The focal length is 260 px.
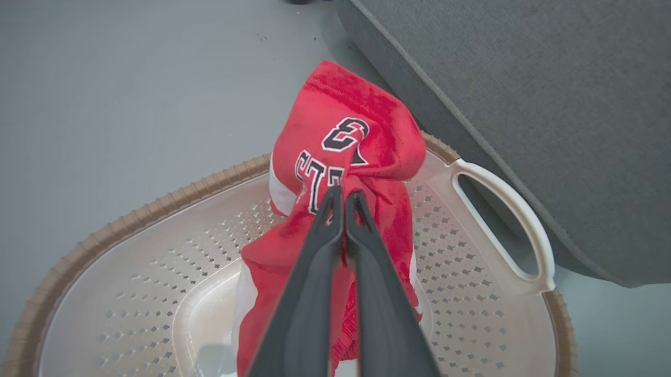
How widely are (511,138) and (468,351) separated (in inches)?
8.16

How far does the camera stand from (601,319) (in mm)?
349

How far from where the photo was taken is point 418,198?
0.826 feet

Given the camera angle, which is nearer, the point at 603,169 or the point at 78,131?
the point at 603,169

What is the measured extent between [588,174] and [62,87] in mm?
600

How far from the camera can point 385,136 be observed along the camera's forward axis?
0.13 m

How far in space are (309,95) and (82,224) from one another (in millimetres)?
305

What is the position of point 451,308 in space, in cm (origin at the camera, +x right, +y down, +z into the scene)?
(11.9, 13.2, 26.1)

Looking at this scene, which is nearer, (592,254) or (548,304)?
(548,304)

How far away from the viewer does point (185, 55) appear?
1.246 feet

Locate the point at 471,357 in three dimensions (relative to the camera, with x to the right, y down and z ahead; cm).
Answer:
(12.3, 16.1, 22.6)

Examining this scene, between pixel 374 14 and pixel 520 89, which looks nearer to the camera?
pixel 520 89

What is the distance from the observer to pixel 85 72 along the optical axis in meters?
0.33

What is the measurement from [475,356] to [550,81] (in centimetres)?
24.5

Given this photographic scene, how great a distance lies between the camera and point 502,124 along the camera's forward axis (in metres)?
0.25

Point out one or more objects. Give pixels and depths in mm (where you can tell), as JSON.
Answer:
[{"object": "seat", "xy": [524, 104], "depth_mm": 226}, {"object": "basket", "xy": [157, 204]}, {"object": "white handle", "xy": [545, 262], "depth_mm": 179}, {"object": "floor", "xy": [131, 78], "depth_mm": 345}]

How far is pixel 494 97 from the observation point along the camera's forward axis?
0.24 metres

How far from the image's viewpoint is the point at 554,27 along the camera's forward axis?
0.608 feet
